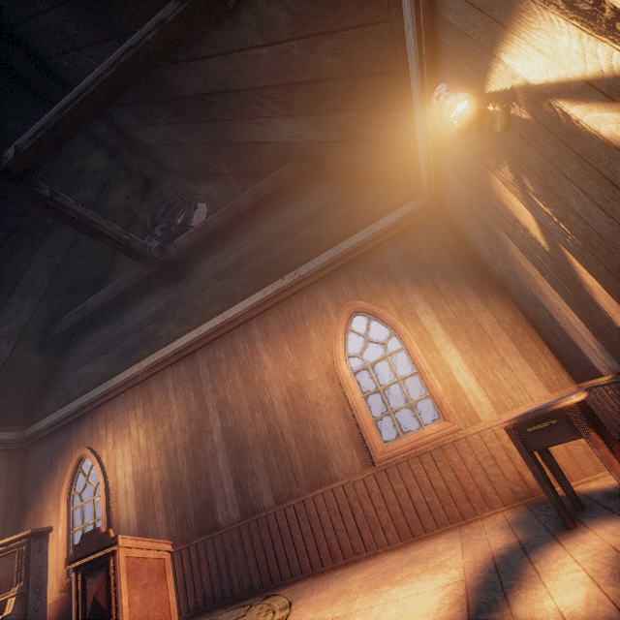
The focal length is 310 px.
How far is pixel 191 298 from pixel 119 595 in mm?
4672

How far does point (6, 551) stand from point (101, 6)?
7802mm

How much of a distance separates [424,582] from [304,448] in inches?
87.3

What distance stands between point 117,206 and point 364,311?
678 cm

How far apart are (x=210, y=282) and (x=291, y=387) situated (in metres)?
2.88

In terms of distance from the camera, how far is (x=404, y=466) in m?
3.91

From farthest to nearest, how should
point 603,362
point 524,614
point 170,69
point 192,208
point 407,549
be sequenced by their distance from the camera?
point 192,208, point 170,69, point 407,549, point 603,362, point 524,614

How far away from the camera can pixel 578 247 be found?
7.58ft

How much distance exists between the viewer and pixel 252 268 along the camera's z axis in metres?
6.00

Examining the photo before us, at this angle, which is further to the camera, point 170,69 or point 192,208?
point 192,208

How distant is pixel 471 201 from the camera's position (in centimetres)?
364

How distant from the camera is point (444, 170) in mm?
3912

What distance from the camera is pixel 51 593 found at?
17.9 ft

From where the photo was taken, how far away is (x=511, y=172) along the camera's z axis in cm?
262

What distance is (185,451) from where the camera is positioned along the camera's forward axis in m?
5.27

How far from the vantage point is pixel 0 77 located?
5465 millimetres

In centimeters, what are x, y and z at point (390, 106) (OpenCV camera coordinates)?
(102, -258, 392)

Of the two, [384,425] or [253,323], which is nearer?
[253,323]

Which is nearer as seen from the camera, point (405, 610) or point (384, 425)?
point (405, 610)

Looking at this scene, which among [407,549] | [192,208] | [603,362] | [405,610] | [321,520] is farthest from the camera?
[192,208]

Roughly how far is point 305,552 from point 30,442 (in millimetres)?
6638

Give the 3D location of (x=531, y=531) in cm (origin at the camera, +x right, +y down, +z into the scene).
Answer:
(191, 191, 267)

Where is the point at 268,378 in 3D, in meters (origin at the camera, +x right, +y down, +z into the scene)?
(-0.67, 1.12, 5.08)
